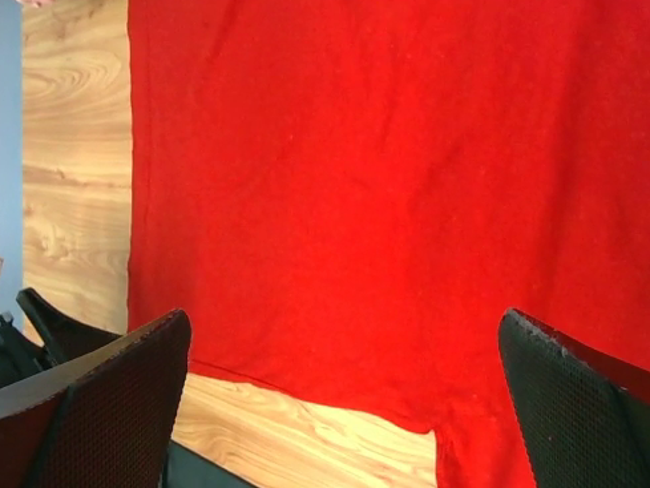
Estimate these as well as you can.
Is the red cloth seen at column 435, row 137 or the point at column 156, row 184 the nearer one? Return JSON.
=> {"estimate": "red cloth seen at column 435, row 137"}
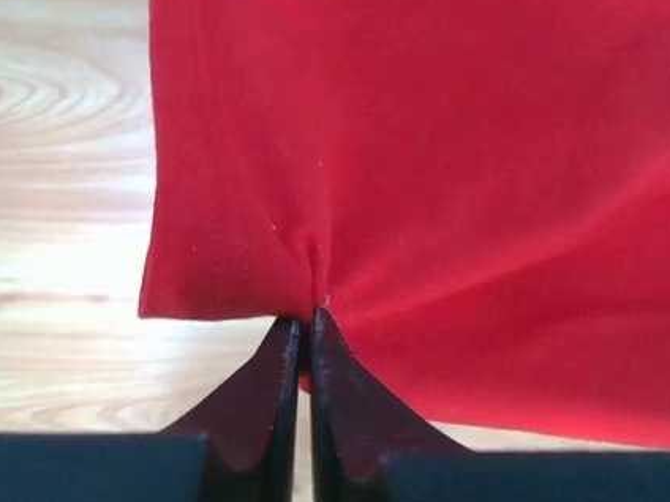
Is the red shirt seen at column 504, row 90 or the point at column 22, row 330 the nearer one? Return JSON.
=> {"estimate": "red shirt seen at column 504, row 90"}
